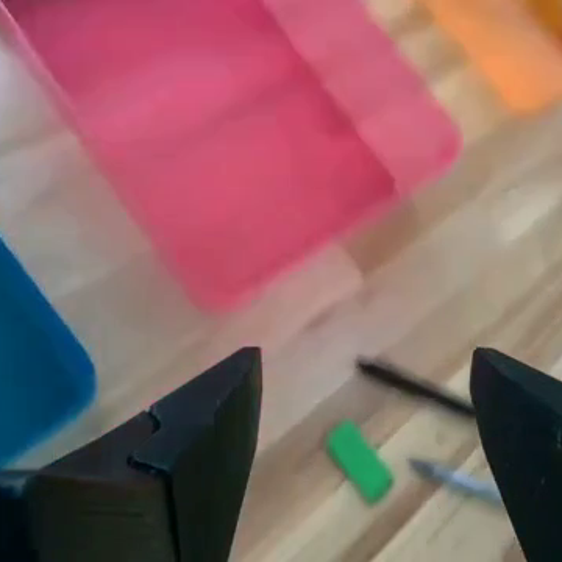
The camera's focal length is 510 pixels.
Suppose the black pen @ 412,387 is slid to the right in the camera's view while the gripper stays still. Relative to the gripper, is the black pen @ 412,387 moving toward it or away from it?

Away from it

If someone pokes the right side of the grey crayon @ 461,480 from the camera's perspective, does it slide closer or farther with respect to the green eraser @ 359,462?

Closer

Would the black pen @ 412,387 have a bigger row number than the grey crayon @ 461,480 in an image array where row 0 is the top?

No

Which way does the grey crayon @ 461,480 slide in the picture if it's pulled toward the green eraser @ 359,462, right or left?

Left

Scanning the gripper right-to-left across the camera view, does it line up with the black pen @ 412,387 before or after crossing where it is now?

Before

